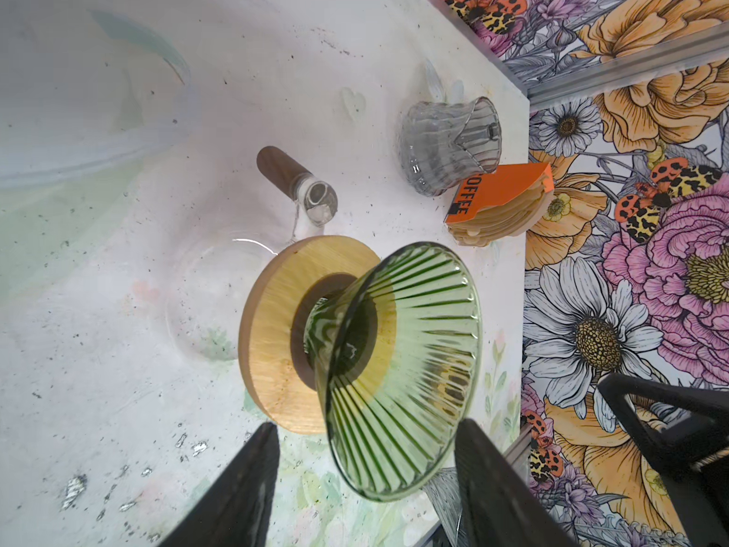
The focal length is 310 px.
Prompt: Give me the direct distance from the surface at x=621, y=321 to the surface at x=430, y=152. I need it in m. Just the number.
Response: 0.577

Prompt: The surface at x=29, y=325 — depth? I need it in m. Just the number.
Response: 0.179

Prompt: Looking at this photo, is the surface at x=579, y=373 farther from the camera than the surface at x=196, y=79? Write 1 for yes and 0 for no.
Response: 1

Prompt: Let me know the depth of the surface at x=112, y=453. I need it in m. Just the number.
Response: 0.208

Prompt: Depth-wise, which is further back, the surface at x=406, y=254 or the surface at x=430, y=152?
Response: surface at x=430, y=152

Prompt: Please report the distance between the lens and the surface at x=621, y=321. I need it in m. Just the number.
Response: 0.634

